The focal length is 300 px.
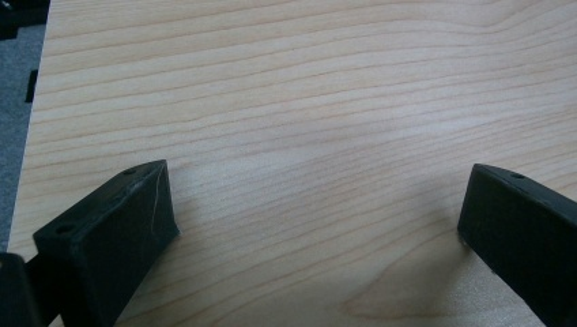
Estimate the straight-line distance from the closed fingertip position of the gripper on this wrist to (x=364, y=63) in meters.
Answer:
0.054

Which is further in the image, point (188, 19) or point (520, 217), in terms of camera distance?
point (188, 19)

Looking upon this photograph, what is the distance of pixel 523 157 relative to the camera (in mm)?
105

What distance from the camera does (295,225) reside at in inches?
3.74

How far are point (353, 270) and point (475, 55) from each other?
10.7cm

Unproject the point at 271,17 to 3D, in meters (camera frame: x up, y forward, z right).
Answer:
(0.067, 0.135, -0.007)

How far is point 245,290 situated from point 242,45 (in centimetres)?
9.8

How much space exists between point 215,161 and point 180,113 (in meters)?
0.026

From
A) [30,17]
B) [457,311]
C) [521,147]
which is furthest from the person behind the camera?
[30,17]

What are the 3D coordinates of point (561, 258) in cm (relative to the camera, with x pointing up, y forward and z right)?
(-1.8, 5.5, 5.1)

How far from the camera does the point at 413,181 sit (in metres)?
0.101

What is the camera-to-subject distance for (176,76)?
120 millimetres

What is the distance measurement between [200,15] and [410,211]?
123mm

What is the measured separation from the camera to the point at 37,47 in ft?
2.747

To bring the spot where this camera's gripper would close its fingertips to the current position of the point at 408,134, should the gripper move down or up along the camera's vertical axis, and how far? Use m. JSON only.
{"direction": "up", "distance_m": 0.017}

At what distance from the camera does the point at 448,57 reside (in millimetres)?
125

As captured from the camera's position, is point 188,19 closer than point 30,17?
Yes

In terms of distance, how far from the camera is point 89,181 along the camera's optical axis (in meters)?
0.101

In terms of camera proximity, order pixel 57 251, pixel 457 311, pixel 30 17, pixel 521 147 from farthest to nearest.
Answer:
pixel 30 17 → pixel 521 147 → pixel 457 311 → pixel 57 251

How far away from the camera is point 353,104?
4.52 inches

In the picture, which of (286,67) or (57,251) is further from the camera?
(286,67)

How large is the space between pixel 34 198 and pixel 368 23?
0.148 m

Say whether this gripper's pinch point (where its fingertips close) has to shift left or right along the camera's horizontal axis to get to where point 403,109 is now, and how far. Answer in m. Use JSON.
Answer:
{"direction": "right", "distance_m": 0.034}

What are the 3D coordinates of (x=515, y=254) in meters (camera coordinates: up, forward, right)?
(-0.020, 0.064, 0.050)

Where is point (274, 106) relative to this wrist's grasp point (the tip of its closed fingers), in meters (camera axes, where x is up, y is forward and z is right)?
(0.028, 0.002, -0.016)

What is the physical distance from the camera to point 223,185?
0.330 feet
